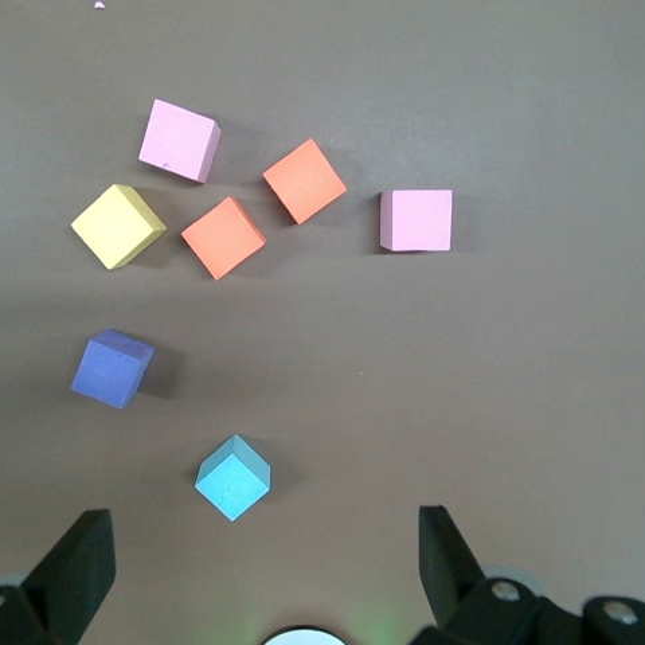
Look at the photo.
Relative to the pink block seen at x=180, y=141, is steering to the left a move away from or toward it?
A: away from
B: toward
B
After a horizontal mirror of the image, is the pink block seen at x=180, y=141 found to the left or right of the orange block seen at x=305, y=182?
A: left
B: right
B
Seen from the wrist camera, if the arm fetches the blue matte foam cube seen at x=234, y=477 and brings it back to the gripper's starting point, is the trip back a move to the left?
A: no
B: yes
A
